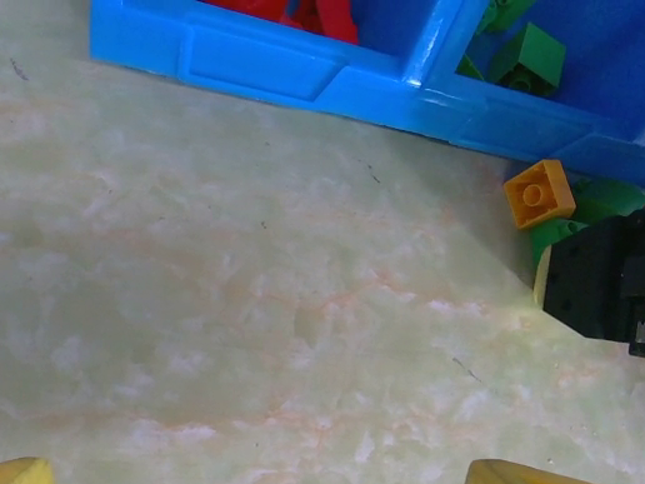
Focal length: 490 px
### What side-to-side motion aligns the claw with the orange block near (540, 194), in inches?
Right: 7 in.

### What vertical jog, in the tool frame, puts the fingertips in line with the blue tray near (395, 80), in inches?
Up: 2 in.

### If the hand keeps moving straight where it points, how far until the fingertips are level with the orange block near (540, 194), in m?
0.23 m.

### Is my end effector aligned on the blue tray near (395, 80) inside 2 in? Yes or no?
No.

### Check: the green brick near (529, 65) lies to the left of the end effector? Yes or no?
No.

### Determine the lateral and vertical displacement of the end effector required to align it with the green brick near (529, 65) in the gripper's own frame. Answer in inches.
Right: 7 in; up: 2 in.

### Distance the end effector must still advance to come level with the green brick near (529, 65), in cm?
27 cm.

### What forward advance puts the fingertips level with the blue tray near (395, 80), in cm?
19 cm.

